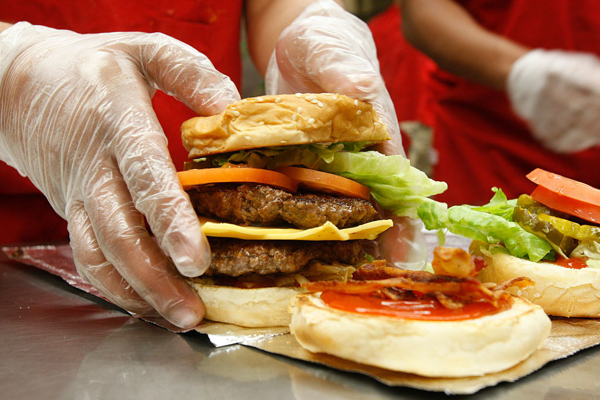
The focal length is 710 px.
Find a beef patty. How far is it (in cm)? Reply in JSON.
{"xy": [278, 207], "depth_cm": 36.0}
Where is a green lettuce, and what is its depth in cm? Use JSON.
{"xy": [355, 167], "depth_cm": 39.2}
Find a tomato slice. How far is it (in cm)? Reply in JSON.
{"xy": [237, 177], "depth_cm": 35.9}
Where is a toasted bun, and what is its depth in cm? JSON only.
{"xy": [421, 338], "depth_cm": 29.0}
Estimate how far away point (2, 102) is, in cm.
43.0
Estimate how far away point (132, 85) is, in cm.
38.4
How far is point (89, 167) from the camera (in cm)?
37.8
